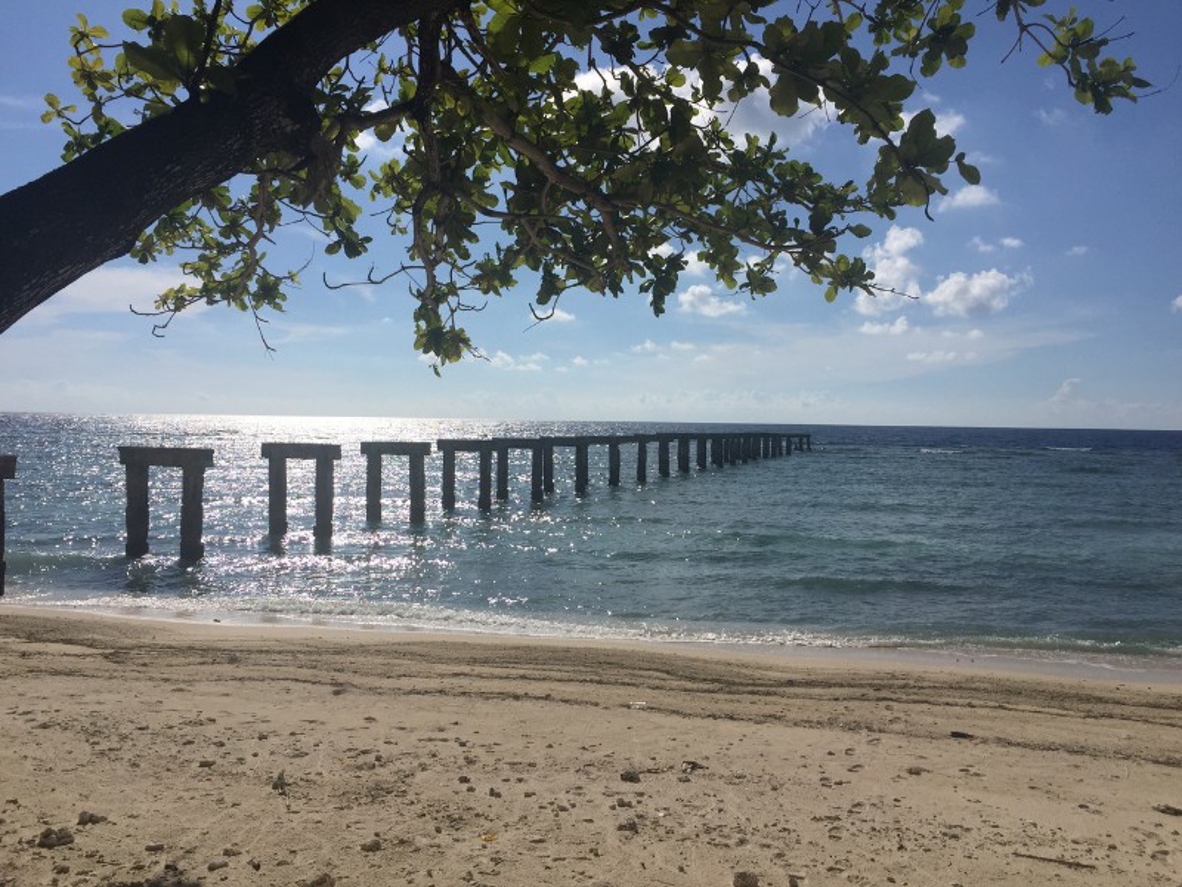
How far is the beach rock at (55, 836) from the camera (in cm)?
301.3
